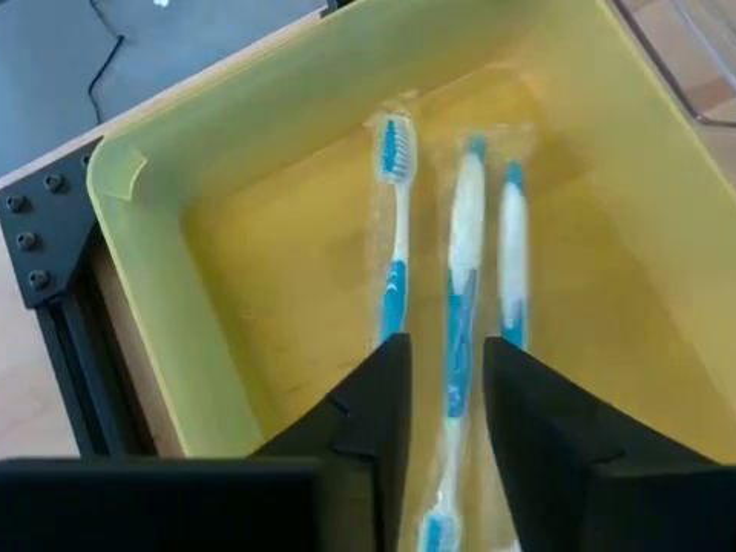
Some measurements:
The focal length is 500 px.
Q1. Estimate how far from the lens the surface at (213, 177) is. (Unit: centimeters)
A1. 23.6

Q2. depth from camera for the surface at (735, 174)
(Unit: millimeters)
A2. 209

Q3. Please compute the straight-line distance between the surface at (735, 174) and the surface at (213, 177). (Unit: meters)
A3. 0.236

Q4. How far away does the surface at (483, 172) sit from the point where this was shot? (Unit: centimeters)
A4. 22.2

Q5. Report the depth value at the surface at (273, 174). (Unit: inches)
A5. 9.6

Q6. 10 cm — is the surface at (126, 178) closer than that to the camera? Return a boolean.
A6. false

